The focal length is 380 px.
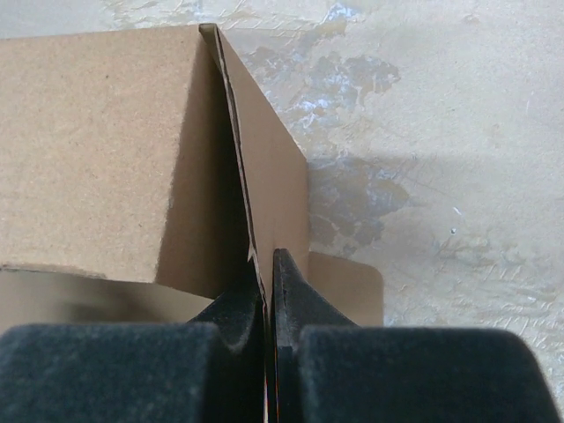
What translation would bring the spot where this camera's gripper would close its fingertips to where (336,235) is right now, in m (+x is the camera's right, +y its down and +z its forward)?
(0.041, -0.001, 0.110)

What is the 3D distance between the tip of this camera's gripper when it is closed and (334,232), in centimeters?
11.7

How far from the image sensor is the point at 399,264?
0.816ft

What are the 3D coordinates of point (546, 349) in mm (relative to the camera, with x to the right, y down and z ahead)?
(157, 82, 226)

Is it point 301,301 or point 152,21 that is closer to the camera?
point 301,301

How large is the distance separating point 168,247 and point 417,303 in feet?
0.67

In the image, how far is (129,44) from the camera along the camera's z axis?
9.1 centimetres

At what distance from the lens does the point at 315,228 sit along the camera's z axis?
0.861 feet

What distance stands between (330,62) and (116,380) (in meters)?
0.27

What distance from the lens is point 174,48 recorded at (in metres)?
0.09

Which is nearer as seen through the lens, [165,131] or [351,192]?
[165,131]

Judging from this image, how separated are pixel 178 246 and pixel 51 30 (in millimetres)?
346

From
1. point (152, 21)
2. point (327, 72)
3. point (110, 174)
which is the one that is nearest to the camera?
point (110, 174)

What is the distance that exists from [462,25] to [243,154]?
0.732ft

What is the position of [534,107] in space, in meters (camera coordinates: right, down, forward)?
(0.157, -0.065, 0.239)

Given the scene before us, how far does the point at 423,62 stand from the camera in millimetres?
257

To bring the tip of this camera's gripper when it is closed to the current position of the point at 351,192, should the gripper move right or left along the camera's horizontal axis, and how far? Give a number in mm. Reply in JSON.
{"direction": "right", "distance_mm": 51}

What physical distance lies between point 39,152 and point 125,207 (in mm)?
26

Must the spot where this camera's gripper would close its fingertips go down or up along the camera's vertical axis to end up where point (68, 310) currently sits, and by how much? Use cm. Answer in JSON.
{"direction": "down", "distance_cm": 5.6}

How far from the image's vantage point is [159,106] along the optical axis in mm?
86

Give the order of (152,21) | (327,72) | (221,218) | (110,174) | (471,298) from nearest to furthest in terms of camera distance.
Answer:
(110,174)
(221,218)
(471,298)
(327,72)
(152,21)

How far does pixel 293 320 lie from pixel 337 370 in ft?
0.16

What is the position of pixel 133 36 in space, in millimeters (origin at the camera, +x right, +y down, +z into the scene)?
(-36, -42, 92)

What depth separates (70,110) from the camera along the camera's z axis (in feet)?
0.29

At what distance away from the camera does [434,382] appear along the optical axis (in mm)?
31

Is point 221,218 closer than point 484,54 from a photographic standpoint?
Yes

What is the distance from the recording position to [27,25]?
0.34 metres
